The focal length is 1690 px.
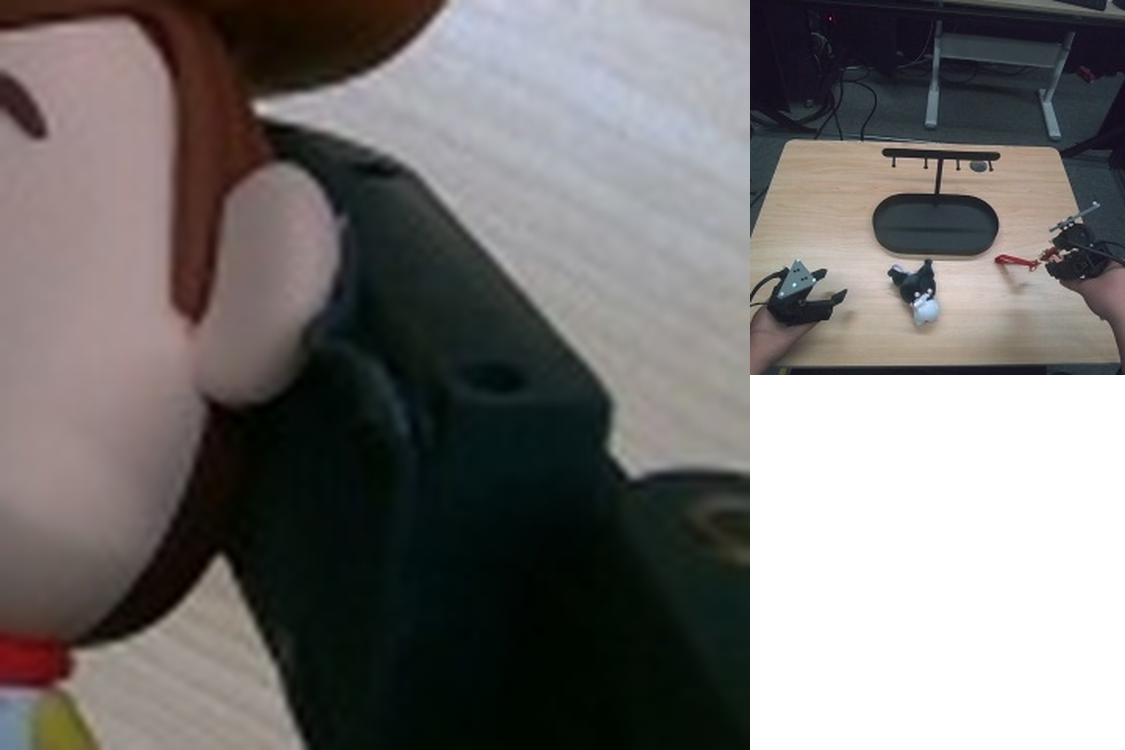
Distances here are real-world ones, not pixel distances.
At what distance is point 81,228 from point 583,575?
0.030 m

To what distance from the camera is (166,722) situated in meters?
0.241

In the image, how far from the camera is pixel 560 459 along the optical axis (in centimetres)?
8.2

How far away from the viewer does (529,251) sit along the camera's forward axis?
0.840 feet

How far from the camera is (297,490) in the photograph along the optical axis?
92 mm

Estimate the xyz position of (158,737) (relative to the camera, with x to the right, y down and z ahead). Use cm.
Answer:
(-3.0, 5.0, 24.1)

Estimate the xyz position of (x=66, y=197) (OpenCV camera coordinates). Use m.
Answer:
(-0.016, -0.009, 0.090)

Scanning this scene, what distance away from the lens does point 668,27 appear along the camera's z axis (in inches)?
10.28

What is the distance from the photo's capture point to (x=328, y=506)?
88mm

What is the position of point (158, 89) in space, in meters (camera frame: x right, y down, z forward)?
(-0.012, -0.016, 0.092)

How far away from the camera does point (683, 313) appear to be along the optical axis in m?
0.266

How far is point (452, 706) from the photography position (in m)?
0.085

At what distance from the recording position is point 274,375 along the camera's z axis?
3.57 inches
